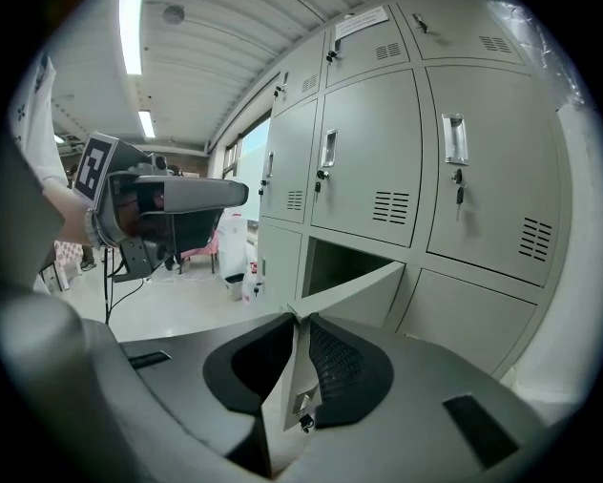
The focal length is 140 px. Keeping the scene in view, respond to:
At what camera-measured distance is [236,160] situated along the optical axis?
2750 mm

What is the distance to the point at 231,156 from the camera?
3070 mm

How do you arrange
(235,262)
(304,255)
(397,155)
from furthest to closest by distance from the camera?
(235,262) → (304,255) → (397,155)

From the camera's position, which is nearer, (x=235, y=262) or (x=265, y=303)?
(x=265, y=303)

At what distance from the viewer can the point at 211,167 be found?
10.978 feet

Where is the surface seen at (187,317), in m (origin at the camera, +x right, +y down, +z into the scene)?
(-1.066, 0.707, 1.047)

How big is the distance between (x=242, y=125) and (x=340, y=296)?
3.316m

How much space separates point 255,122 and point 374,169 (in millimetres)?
2913

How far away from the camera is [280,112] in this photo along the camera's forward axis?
476 millimetres

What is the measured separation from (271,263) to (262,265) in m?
0.076

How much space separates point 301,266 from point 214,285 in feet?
5.439

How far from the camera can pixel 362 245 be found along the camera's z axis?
1.002ft

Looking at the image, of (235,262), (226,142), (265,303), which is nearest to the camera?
(265,303)

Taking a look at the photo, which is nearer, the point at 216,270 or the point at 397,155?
the point at 397,155

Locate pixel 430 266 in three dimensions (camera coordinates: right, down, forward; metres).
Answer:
(0.234, 0.046, 0.206)

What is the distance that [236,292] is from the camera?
1374 millimetres

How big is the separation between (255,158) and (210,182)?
2.607 meters

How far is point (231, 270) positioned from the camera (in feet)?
5.364

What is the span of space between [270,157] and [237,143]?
3128 mm

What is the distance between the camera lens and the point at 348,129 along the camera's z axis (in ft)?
0.963

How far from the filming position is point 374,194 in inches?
10.80

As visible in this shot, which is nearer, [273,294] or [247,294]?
[273,294]

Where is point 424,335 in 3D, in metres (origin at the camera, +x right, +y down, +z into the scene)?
(0.249, 0.192, 0.207)
